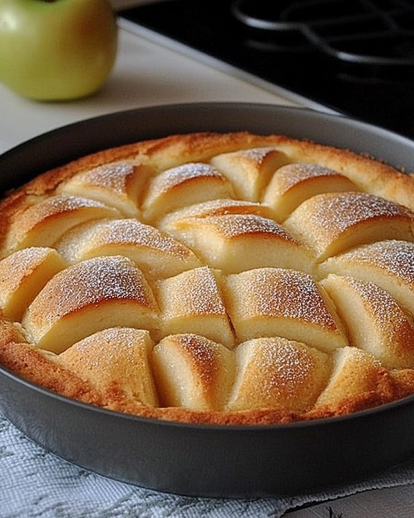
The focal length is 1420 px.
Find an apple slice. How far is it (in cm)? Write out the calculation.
Location: (241, 243)
Opposite edges: (163, 227), (311, 256)
Size in pixels = sqrt((311 - 163)**2 + (256 - 227)**2) = 151 px
Physical size ~ 7.6 cm
Distance = focal length * physical size / size in pixels = 1420 * 7.6 / 151 = 71.5 cm
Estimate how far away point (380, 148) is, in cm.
83.2
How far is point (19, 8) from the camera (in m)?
0.944
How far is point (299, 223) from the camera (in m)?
0.744
